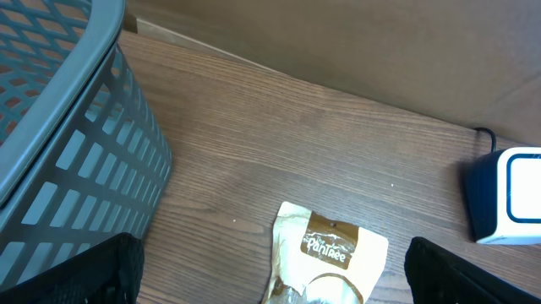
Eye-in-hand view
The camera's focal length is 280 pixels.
**Question:** Camera-to-brown snack bag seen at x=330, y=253 range? Measure in inches.
**Answer:** Roughly 14.0 inches.

**Question:** Where is the basket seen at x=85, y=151 left-right relative to the gripper fingers, and how far? Measure in inches.
**Answer:** Left 5.0 inches.

**Question:** Does the robot need to move its hand up or down, as its camera sees things, to point at the brown snack bag?
**Answer:** Down.

**Question:** Looking at the image, how far left or right of the fingertips is the brown snack bag? Measure in inches.
**Answer:** Right 3.0 inches.

